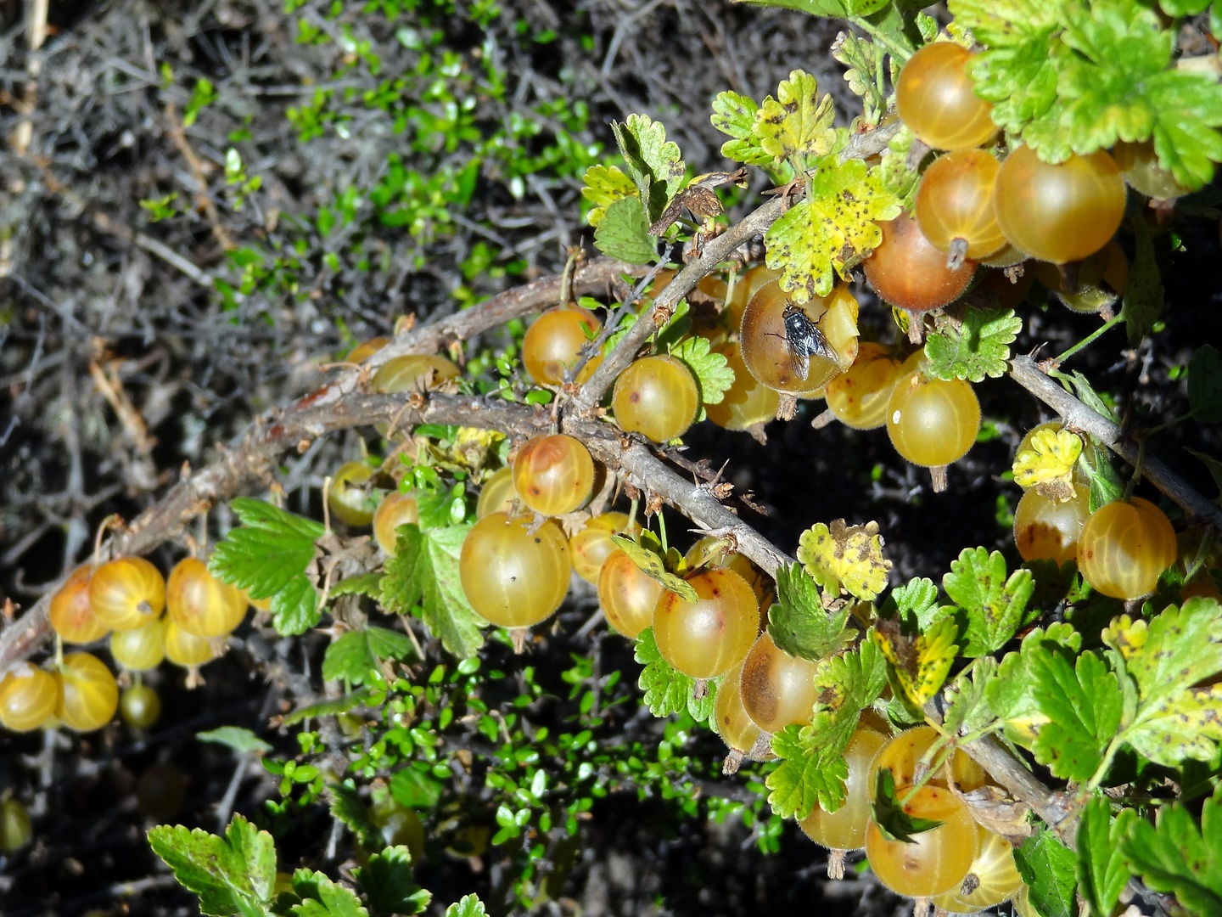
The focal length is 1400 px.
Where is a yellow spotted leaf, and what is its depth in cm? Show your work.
Pixel: (846, 558)
Opposite edges: (802, 537), (886, 578)
Apparent span = sqrt((886 - 802)**2 + (578 - 537)**2) = 93 px
Actual span ~ 1.3 cm
Depth = focal length * actual span / apparent span = 1400 * 1.3 / 93 = 19.6 cm
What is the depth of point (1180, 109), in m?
0.156
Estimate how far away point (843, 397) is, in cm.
23.1
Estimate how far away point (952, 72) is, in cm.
17.0
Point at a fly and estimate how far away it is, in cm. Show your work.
Pixel: (804, 340)
Opposite edges: (788, 303), (809, 373)
Apparent span = sqrt((809 - 788)**2 + (373 - 303)**2) = 73 px
Actual span ~ 1.1 cm
Depth = focal length * actual span / apparent span = 1400 * 1.1 / 73 = 21.1 cm
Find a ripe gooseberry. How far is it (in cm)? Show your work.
Pixel: (1058, 205)
Opposite edges: (994, 202), (1123, 207)
Apparent span = sqrt((1123 - 994)**2 + (207 - 202)**2) = 129 px
Actual span ~ 1.5 cm
Depth = focal length * actual span / apparent span = 1400 * 1.5 / 129 = 16.3 cm
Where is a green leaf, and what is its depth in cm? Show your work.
Pixel: (829, 227)
Opposite edges: (782, 289), (875, 170)
Apparent span = sqrt((875 - 782)**2 + (289 - 170)**2) = 151 px
Actual span ~ 2.0 cm
Depth = focal length * actual span / apparent span = 1400 * 2.0 / 151 = 18.5 cm
